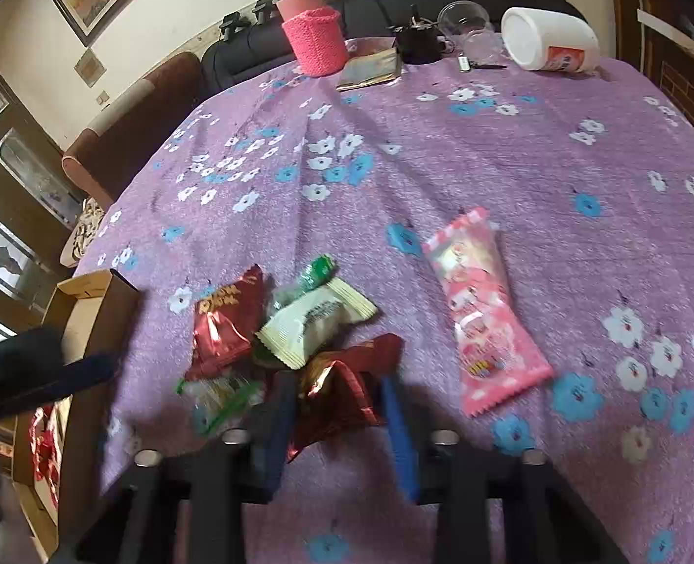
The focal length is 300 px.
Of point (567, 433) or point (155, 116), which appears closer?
point (567, 433)

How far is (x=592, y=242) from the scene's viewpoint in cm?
13.2

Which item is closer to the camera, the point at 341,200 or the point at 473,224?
the point at 473,224

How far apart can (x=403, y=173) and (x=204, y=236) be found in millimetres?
170

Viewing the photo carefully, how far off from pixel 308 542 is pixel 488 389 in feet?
0.357

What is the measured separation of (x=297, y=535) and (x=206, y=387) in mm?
90

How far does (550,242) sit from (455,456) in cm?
13.4

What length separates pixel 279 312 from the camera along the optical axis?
0.155m

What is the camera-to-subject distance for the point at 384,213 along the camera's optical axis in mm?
175

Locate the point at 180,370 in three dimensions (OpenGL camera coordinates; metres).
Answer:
(-0.113, -0.059, -0.175)

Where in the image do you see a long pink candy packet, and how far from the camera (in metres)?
(484, 316), 0.115 metres

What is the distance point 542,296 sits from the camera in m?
0.130

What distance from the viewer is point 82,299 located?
28.6 cm

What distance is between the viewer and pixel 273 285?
0.184 m

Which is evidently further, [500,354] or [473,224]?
[473,224]

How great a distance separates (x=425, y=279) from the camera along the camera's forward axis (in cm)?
15.2

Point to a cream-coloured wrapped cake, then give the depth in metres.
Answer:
[317,321], 0.140 metres

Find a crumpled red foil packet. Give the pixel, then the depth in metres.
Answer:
(337, 389), 0.116 metres

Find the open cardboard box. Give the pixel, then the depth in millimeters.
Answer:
[92,306], 264 millimeters

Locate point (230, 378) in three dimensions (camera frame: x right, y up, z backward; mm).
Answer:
(-59, -49, -140)

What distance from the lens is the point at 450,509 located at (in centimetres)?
4.9
